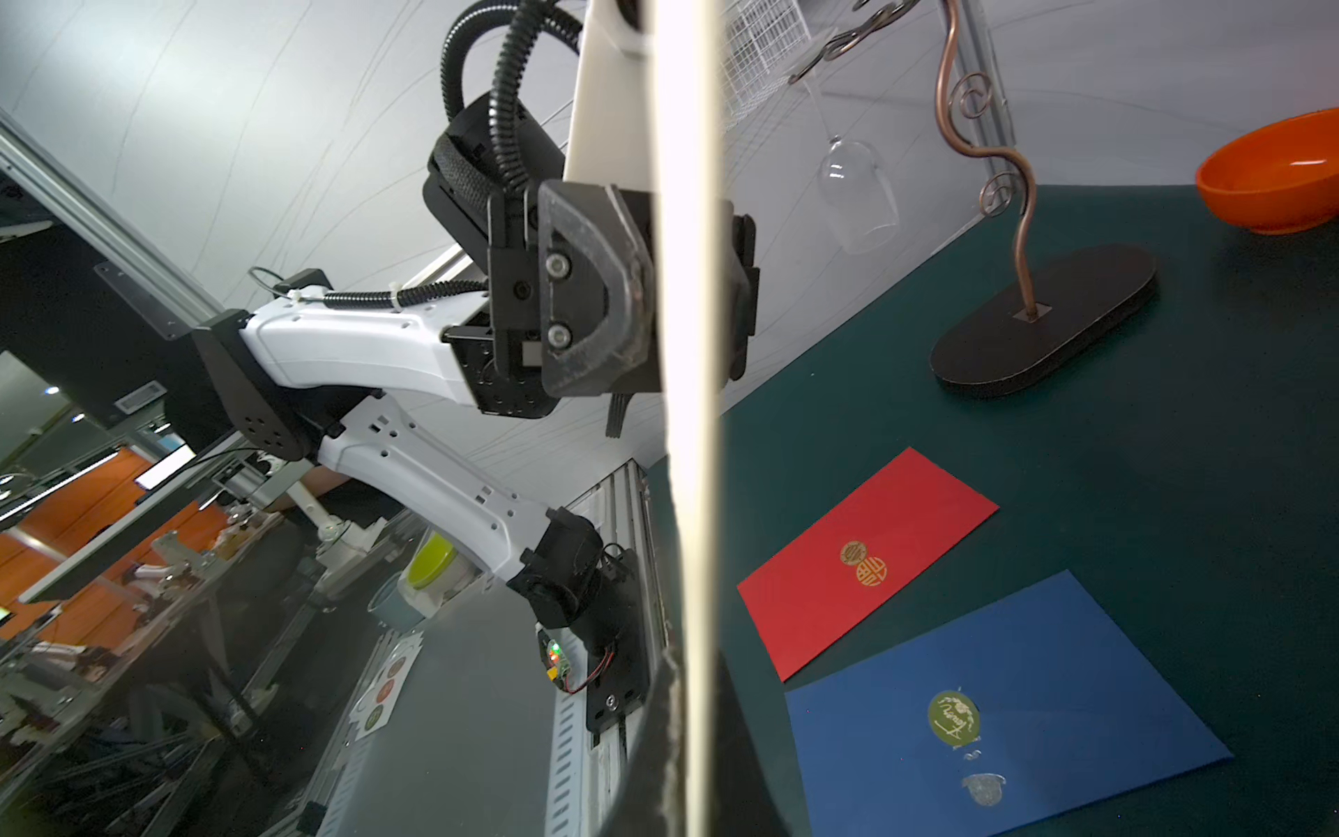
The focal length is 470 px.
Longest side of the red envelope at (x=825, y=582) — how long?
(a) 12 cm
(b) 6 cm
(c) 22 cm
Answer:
c
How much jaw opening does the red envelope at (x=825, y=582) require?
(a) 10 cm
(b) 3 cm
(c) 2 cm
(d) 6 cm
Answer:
a
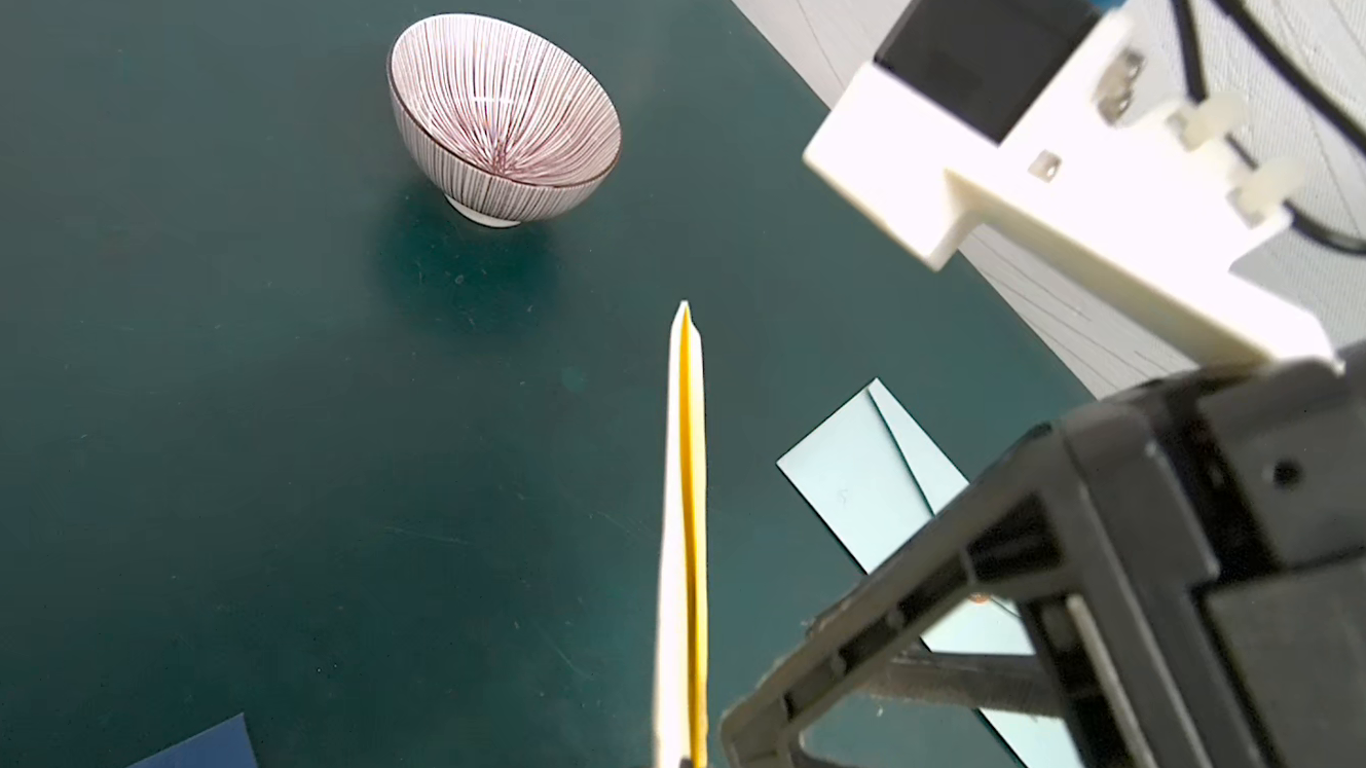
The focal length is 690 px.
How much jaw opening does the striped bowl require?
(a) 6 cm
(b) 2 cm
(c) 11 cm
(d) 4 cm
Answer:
c
